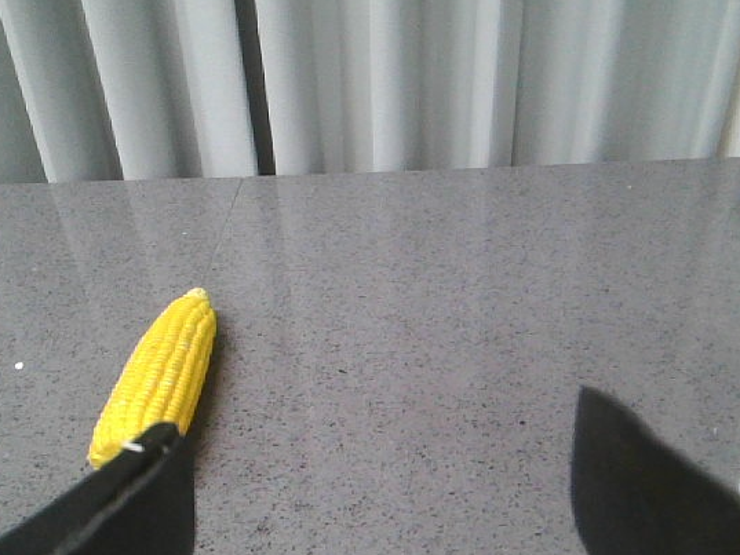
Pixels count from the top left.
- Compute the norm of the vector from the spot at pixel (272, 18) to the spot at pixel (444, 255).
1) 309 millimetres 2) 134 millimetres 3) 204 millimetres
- 1) 309 millimetres
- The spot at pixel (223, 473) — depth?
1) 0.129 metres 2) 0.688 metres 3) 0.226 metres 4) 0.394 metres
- 4) 0.394 metres
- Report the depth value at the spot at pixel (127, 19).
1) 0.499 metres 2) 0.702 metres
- 2) 0.702 metres
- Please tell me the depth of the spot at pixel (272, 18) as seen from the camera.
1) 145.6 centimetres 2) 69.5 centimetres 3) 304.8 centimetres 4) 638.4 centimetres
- 2) 69.5 centimetres
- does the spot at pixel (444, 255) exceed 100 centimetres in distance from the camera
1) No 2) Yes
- 1) No
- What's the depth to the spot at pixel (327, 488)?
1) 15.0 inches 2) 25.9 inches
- 1) 15.0 inches
